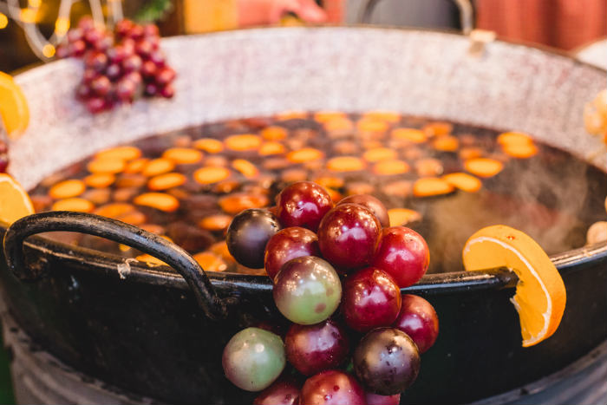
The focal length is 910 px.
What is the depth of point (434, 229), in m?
0.69
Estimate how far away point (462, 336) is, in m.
0.51
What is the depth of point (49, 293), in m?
0.54
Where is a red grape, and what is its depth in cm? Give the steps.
Pixel: (349, 236)
Endpoints: (342, 270), (355, 204)
Size in pixels = sqrt((355 - 342)^2 + (270 - 204)^2) = 67 px
True size ≈ 3.3 cm
Distance = focal length * true size / size in pixels = 910 * 3.3 / 67 = 44.8 cm
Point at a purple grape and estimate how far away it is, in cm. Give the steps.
Pixel: (387, 361)
Endpoints: (375, 329), (397, 393)
Size in pixels = sqrt((397 - 375)^2 + (393 - 329)^2) = 68 px
True size ≈ 3.2 cm
Distance = focal length * true size / size in pixels = 910 * 3.2 / 68 = 42.8 cm
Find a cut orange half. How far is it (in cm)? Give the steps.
Pixel: (531, 275)
Endpoints: (486, 227), (558, 327)
Size in pixels = sqrt((558 - 486)^2 + (327 - 227)^2) = 123 px
True size ≈ 6.6 cm
Distance = focal length * true size / size in pixels = 910 * 6.6 / 123 = 48.8 cm
